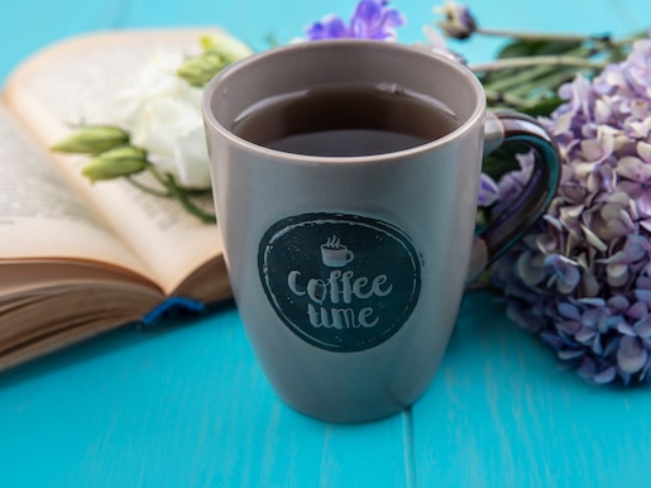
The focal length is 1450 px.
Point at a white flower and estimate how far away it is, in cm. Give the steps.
Pixel: (167, 119)
Edge pixels: (146, 63), (195, 187)
Apparent size = sqrt((195 - 146)^2 + (187 - 63)^2) = 133 px
Physical size ≈ 5.0 cm
Distance from the camera = focal length * physical size / apparent size = 1450 * 5.0 / 133 = 54.5 cm
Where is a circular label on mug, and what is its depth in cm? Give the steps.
Pixel: (339, 278)
Edge pixels: (258, 256), (416, 300)
Apparent size = sqrt((416 - 258)^2 + (300 - 256)^2) = 164 px
Physical size ≈ 5.0 cm
Distance from the camera = focal length * physical size / apparent size = 1450 * 5.0 / 164 = 44.2 cm
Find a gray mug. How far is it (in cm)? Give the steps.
Pixel: (358, 229)
Edge pixels: (331, 419), (384, 43)
Apparent size = sqrt((384 - 331)^2 + (419 - 43)^2) = 380 px
Physical size ≈ 11.7 cm
Distance from the camera = focal length * physical size / apparent size = 1450 * 11.7 / 380 = 44.6 cm
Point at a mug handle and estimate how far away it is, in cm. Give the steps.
Pixel: (529, 195)
Edge pixels: (472, 281), (534, 119)
Apparent size = sqrt((534 - 472)^2 + (281 - 119)^2) = 173 px
Physical size ≈ 5.8 cm
Distance from the camera = focal length * physical size / apparent size = 1450 * 5.8 / 173 = 48.6 cm
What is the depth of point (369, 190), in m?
0.422
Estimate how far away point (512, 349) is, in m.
0.518
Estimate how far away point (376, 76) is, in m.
0.485
